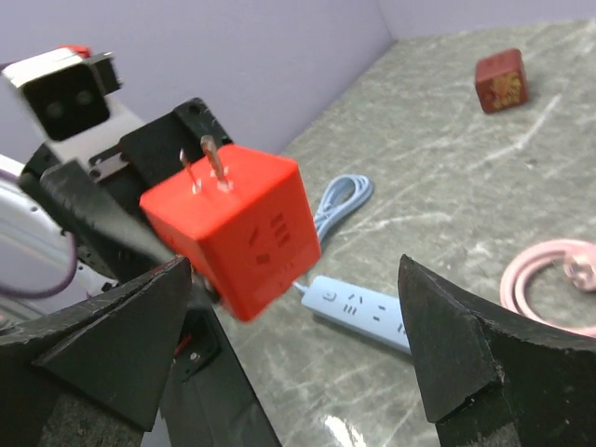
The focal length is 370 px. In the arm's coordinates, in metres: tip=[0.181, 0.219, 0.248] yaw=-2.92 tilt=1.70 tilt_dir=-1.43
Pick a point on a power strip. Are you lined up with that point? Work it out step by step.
Power strip: at (358, 313)
Going straight down, the gripper lands at: (471, 444)
Offset right in the image ~ -0.069 m
Offset up in the image ~ 0.128 m
Image right, in the arm's axes = (cos(yaw), sin(yaw)) = (cos(-2.92), sin(-2.92)) = (-0.976, -0.220)
Image up, in the arm's axes = (-sin(yaw), cos(yaw)) = (0.220, -0.976)
Move = offset right * image right + offset up * image up = -0.069 * (-0.976, -0.220) + 0.128 * (0.220, -0.976) = (0.096, -0.110) m
Target = tip + move = (0.181, 0.219) + (0.096, -0.110) = (0.277, 0.109) m
Length of the move = sqrt(0.096**2 + (-0.110)**2) = 0.146 m
Lined up (within 0.02 m)? 0.146 >= 0.02, so no
